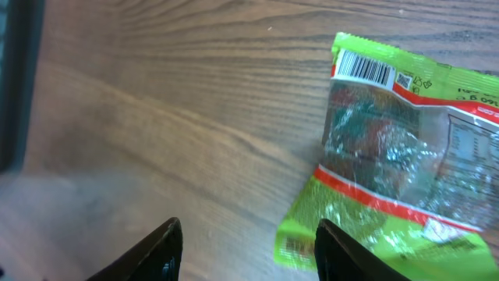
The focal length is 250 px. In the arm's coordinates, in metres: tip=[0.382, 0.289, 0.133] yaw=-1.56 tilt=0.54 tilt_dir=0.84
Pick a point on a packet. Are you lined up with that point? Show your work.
Packet: pixel (402, 186)
Where the gripper would land: (312, 168)
Gap right in the image ≈ 0.063 m
Gap up in the image ≈ 0.001 m
Image right, in the arm's axes = (cos(yaw), sin(yaw)) = (cos(-1.56), sin(-1.56)) = (0.011, -1.000)
Image up, in the arm's axes = (-sin(yaw), cos(yaw)) = (1.000, 0.011)
Move = gap right * image right + gap up * image up = 0.063 * (0.011, -1.000) + 0.001 * (1.000, 0.011) = (0.002, -0.063) m
New position = tip + move = (0.382, 0.289) + (0.002, -0.063) = (0.384, 0.226) m
Distance to move = sqrt(0.002^2 + (-0.063)^2) = 0.063 m
Lined up (within 0.02 m)? 0.063 >= 0.02, so no
